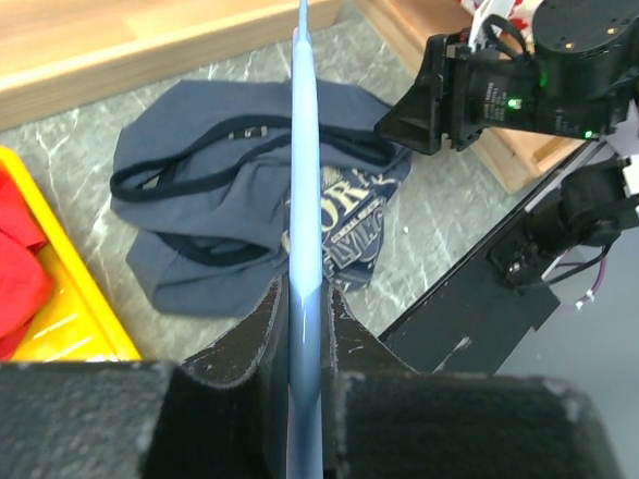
1. distance camera point (530, 231)
(1) 56.8 centimetres (2) 82.9 centimetres (3) 39.0 centimetres (4) 120.8 centimetres
1
2. Point (426, 309) or point (0, 387): which one is nearer the camera?
(1) point (426, 309) (2) point (0, 387)
2
3. Find the depth of point (134, 336).
(1) 25.3 centimetres (2) 39.5 centimetres
2
